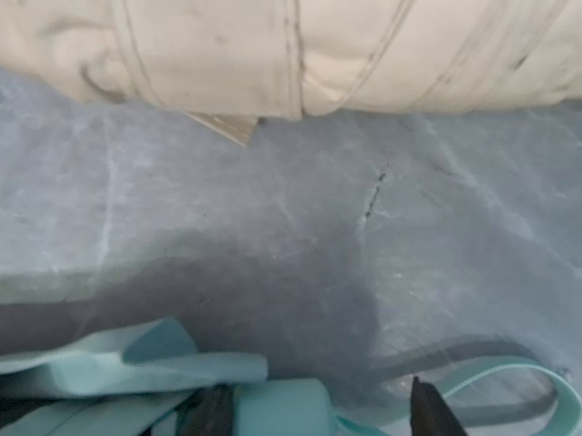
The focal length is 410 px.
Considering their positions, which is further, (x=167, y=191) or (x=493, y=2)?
(x=167, y=191)

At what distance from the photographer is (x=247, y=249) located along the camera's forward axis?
0.117 meters

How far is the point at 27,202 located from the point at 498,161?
0.131 metres

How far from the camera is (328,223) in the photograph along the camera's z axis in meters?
0.116

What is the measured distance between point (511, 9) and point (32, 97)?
0.116m

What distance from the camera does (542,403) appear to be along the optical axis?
0.407 ft

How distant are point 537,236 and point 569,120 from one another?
34 mm

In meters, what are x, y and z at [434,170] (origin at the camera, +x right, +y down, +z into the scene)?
(0.042, -0.013, 0.114)

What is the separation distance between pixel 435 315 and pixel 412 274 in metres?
0.014

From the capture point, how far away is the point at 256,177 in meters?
0.114

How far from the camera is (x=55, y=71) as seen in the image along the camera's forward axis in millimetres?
74

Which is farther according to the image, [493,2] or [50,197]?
[50,197]

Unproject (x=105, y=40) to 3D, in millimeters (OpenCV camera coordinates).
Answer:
(-32, -29, 72)

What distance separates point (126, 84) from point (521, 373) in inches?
5.13

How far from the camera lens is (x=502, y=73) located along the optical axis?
0.077m

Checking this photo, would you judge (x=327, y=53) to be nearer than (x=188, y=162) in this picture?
Yes

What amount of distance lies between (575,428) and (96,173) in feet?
0.514

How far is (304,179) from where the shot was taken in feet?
0.374

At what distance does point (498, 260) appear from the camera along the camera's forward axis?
118mm

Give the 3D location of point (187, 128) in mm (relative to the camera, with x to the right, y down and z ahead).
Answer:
(-28, -23, 112)

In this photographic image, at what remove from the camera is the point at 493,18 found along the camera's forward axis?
6.9 cm
